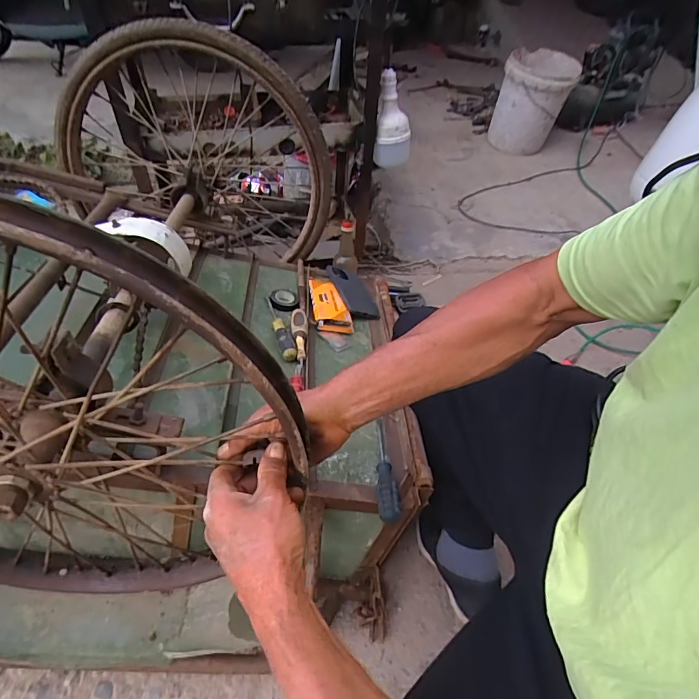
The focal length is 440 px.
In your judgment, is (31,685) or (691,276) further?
(31,685)

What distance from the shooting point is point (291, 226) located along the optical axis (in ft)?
5.41

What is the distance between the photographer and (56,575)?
55.9 cm

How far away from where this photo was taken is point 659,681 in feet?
0.80

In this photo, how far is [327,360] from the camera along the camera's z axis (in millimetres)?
819

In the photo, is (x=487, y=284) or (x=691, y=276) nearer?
(x=691, y=276)

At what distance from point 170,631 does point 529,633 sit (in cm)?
50.0

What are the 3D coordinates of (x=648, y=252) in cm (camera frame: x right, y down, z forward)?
(21.1, -6.9, 32.0)

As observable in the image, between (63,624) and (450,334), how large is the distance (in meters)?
0.66

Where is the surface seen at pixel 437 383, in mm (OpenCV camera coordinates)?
(89, 35, 454)

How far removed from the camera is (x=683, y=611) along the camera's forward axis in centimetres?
23.8

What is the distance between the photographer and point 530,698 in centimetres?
35.2

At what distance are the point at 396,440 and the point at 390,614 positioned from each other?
317 mm

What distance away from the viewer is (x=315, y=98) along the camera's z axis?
144.4 centimetres

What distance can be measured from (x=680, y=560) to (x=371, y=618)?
611mm

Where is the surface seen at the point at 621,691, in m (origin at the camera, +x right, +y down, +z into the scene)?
(0.148, 0.187, 0.245)

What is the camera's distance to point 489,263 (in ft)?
5.85

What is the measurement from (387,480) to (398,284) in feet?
3.55

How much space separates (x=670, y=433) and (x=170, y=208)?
0.91 metres

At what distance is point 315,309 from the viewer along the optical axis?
2.937 feet

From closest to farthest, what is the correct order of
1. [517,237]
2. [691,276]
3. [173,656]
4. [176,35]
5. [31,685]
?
[691,276], [173,656], [31,685], [176,35], [517,237]

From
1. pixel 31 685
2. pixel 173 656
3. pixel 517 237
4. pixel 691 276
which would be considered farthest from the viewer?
pixel 517 237

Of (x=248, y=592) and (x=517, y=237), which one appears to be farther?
(x=517, y=237)
